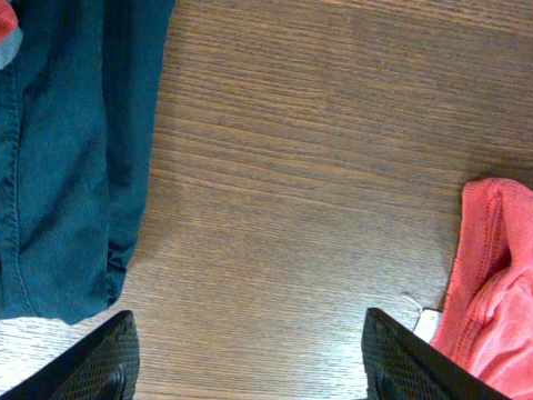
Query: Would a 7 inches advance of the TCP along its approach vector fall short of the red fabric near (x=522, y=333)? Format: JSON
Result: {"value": false}
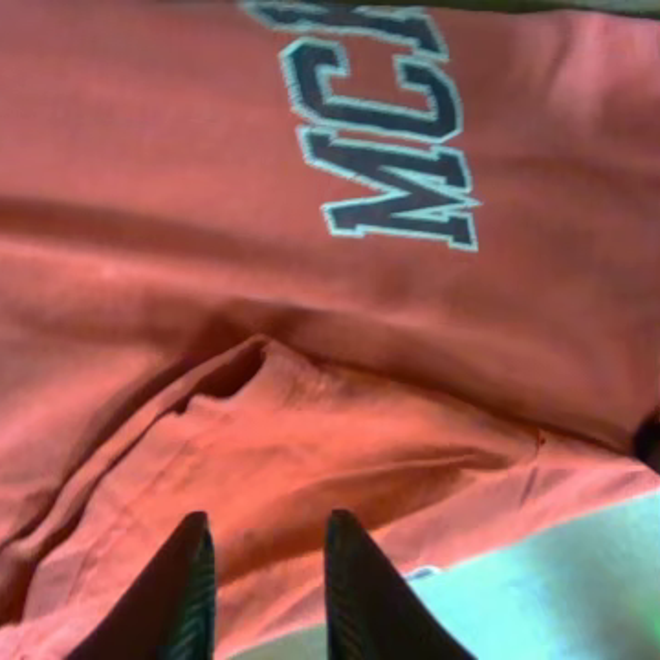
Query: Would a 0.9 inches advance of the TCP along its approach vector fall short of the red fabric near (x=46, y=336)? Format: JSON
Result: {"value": true}
